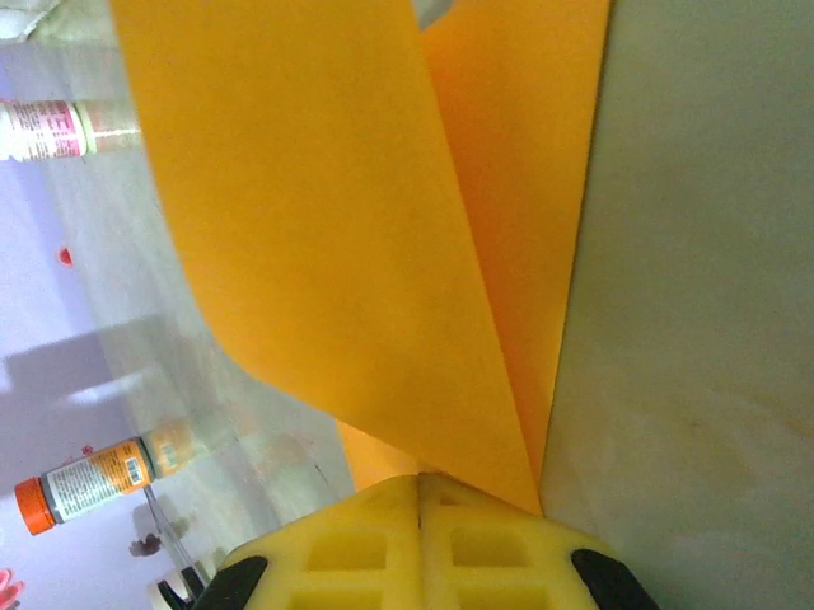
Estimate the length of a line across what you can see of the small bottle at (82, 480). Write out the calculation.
Actual size ≈ 4.8 cm
Opposite edges: (75, 462), (94, 507)
Apparent size = sqrt((94 - 75)^2 + (507 - 462)^2) = 49 px
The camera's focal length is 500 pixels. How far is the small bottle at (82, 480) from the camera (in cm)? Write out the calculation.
Depth = focal length * actual size / apparent size = 500 * 4.8 / 49 = 49.0 cm
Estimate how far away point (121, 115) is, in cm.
19.6
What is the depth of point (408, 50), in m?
0.06
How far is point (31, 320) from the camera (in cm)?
59.1
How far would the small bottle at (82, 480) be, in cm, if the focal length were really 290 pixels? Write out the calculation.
Depth = focal length * actual size / apparent size = 290 * 4.8 / 49 = 28.4 cm
